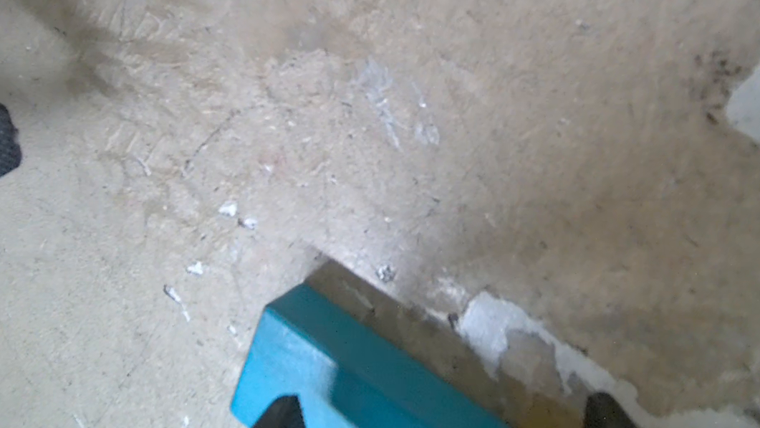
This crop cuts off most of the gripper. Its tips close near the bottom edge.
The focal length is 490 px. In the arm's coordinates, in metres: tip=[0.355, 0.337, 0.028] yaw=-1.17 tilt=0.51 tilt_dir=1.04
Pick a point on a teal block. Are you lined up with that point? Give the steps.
Teal block: at (349, 373)
Where the gripper would land: (448, 408)
Gap right in the picture: about -0.021 m
Gap up in the picture: about 0.005 m
Picture right, in the arm's axes = (cos(yaw), sin(yaw)) = (cos(-1.17), sin(-1.17)) = (0.390, -0.921)
Picture up, in the arm's axes = (-sin(yaw), cos(yaw)) = (0.921, 0.390)
Move = gap right * picture right + gap up * picture up = -0.021 * (0.390, -0.921) + 0.005 * (0.921, 0.390) = (-0.004, 0.021) m
Target = tip + move = (0.355, 0.337) + (-0.004, 0.021) = (0.351, 0.358) m
Distance to move = sqrt((-0.004)^2 + 0.021^2) = 0.021 m
Lined up (within 0.02 m)? 0.021 >= 0.02, so no
